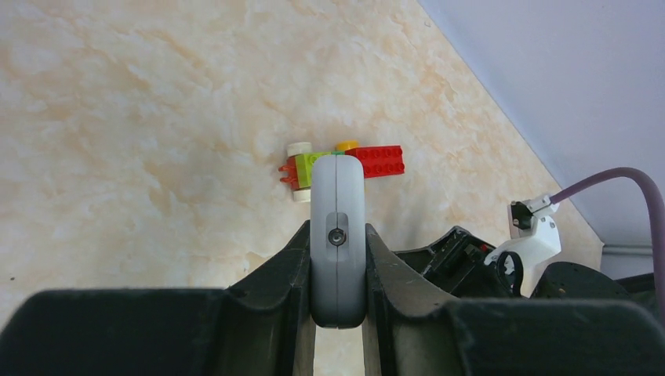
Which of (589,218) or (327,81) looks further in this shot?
(589,218)

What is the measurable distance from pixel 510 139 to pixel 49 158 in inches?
26.33

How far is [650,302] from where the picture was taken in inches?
21.01

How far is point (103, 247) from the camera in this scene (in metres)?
0.27

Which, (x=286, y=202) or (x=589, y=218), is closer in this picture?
(x=286, y=202)

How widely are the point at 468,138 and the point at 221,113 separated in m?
0.40

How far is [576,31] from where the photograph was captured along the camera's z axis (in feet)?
1.60

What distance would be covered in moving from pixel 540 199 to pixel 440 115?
9.55 inches

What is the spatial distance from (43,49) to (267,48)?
0.19 meters

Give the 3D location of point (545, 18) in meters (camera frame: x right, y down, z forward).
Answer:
(0.303, -0.248, 0.489)

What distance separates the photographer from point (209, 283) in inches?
12.15

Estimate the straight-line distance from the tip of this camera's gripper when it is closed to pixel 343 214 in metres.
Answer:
0.04

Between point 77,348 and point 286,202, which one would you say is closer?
point 77,348

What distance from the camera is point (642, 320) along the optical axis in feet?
0.11

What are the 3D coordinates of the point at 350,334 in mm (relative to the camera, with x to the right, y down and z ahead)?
(15, 169, 389)

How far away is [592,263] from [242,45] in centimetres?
90.0

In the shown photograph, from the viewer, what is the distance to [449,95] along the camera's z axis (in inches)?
21.38

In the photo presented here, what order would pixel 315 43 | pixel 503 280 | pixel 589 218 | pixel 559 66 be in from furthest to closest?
pixel 589 218, pixel 559 66, pixel 315 43, pixel 503 280

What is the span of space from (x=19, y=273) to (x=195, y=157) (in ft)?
0.49

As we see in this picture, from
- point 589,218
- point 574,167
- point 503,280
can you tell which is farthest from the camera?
point 589,218

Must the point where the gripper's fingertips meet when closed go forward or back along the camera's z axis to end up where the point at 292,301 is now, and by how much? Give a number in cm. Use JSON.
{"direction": "back", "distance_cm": 7.6}

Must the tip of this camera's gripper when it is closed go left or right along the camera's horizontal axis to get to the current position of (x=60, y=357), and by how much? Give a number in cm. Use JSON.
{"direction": "left", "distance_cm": 2.5}

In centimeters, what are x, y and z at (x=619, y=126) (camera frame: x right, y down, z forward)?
(49.3, -10.8, 58.5)

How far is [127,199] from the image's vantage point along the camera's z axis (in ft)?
0.91

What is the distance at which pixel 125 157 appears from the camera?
0.28 metres

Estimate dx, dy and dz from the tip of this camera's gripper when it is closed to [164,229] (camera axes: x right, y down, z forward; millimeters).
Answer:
(-151, 16, 143)

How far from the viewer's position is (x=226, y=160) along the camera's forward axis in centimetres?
32.9
